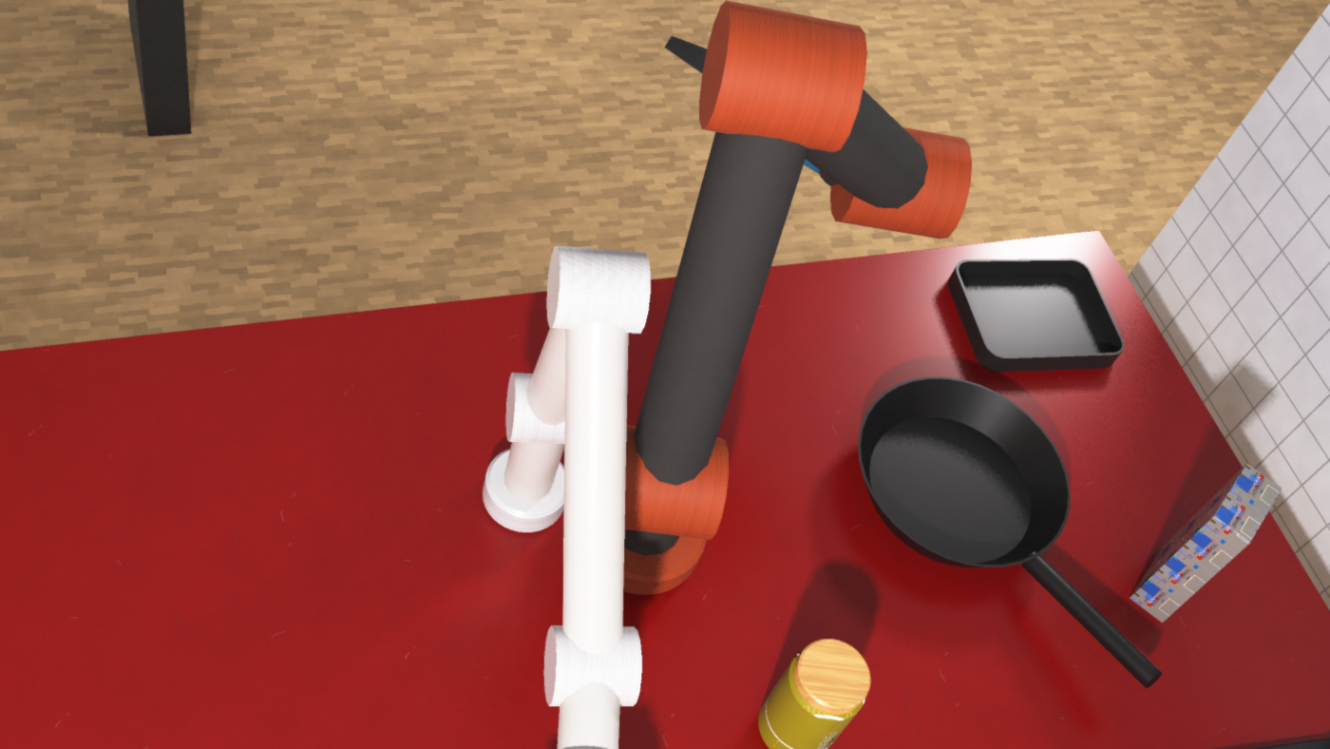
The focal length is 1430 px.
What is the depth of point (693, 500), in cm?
131.4
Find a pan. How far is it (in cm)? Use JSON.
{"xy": [977, 489], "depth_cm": 157.2}
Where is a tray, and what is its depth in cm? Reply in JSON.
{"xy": [1035, 315], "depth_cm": 175.0}
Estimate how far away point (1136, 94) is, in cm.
344.7
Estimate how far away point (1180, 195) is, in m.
3.26
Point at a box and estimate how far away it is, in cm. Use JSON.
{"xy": [1206, 543], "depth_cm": 142.3}
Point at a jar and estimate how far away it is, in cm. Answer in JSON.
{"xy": [815, 697], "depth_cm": 124.2}
